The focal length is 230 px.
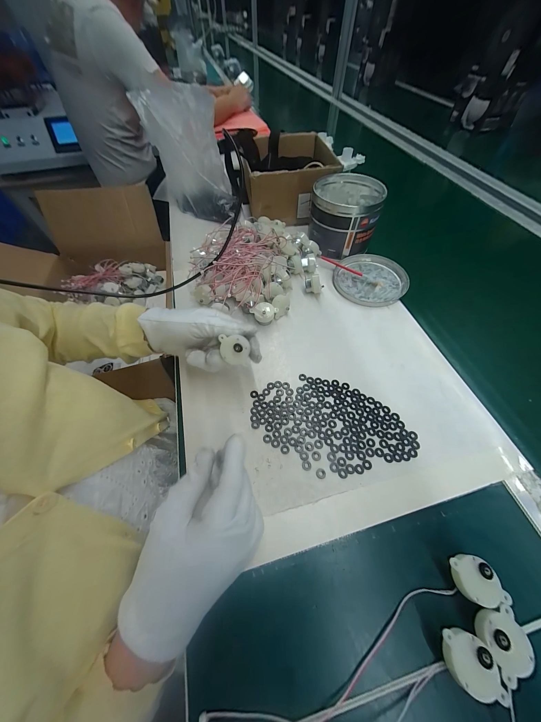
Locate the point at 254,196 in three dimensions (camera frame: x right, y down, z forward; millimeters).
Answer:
(-34, -344, 477)

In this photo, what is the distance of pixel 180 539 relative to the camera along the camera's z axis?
16.8 cm

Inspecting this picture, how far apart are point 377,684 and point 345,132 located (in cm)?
150.5

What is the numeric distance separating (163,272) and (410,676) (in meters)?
0.85

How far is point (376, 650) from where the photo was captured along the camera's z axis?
0.19 metres

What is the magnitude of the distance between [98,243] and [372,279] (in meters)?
0.70

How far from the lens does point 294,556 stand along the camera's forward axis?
221mm

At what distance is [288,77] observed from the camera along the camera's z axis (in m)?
1.51

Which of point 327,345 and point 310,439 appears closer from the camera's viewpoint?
point 310,439

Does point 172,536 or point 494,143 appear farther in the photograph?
point 494,143

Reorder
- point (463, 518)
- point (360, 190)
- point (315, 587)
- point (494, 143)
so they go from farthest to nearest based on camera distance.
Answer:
point (494, 143), point (360, 190), point (463, 518), point (315, 587)

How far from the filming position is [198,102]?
441 millimetres

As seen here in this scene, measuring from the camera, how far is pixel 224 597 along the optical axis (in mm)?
205

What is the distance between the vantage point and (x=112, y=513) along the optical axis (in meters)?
0.20

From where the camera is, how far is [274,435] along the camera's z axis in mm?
281

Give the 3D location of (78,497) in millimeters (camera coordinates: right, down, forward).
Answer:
(-153, 108, 181)

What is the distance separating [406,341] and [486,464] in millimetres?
174

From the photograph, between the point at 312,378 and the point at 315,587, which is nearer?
the point at 315,587

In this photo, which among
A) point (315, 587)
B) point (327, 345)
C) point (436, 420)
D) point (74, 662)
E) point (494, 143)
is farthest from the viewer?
point (494, 143)

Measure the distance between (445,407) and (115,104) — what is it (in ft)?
3.94

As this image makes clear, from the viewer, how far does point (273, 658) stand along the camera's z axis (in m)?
0.19

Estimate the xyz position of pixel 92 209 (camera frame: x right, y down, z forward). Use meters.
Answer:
(-0.446, -0.379, 0.571)

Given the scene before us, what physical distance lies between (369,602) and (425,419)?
0.641 feet
